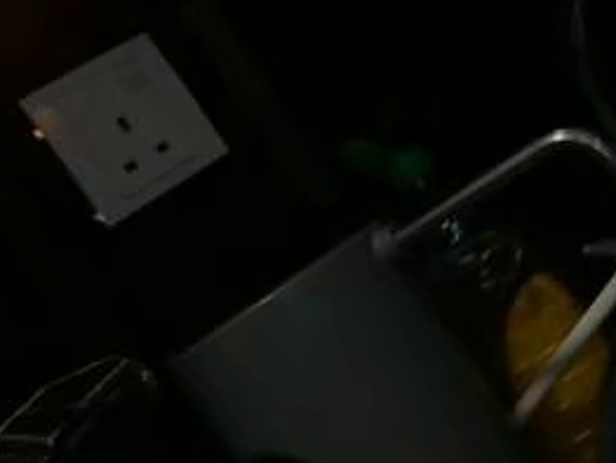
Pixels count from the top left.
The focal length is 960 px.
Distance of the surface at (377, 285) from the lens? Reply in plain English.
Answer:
Depth: 44.8 centimetres.
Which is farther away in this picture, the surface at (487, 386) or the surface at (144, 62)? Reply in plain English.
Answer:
The surface at (144, 62) lies farther out.
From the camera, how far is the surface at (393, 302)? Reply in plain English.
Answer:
Looks like 44.8 centimetres.
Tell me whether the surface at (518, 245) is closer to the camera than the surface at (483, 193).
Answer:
No.
